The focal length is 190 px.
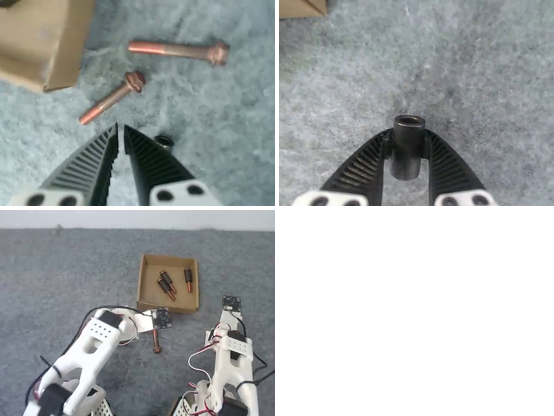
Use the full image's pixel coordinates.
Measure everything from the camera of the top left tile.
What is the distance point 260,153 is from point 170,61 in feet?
0.333

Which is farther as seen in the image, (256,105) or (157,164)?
(256,105)

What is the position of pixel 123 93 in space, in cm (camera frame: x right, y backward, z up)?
(-0.8, -15.7, 0.7)

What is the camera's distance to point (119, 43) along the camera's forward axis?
0.153m

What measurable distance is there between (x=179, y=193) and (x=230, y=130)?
0.104 m

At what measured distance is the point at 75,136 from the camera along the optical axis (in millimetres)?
192

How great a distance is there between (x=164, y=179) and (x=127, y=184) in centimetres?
11.6

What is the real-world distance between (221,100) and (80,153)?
0.110 metres

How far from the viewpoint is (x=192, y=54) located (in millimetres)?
139

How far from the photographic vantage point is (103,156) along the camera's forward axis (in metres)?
0.097

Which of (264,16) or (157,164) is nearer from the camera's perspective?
(157,164)

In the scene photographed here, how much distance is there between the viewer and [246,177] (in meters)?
0.160

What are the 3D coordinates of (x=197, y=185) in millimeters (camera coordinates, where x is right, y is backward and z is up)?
(24, -73, -31)

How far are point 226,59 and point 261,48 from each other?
0.077 feet

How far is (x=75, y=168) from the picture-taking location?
0.089 metres

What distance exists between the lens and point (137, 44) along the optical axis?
14.4 cm

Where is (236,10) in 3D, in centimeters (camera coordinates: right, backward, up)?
(6.9, -13.0, 6.1)

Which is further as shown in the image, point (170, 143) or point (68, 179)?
point (170, 143)

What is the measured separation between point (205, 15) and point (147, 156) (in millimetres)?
104

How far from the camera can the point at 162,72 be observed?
0.154 m

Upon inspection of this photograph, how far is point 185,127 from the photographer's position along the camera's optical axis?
0.157m
